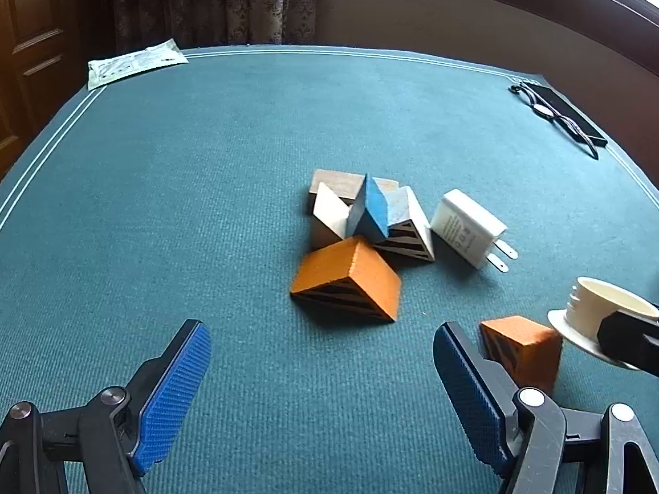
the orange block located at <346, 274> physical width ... 3.8 cm
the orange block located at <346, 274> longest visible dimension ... 5.6 cm
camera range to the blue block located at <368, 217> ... 17.4 cm
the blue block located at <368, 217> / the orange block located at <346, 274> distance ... 3.2 cm
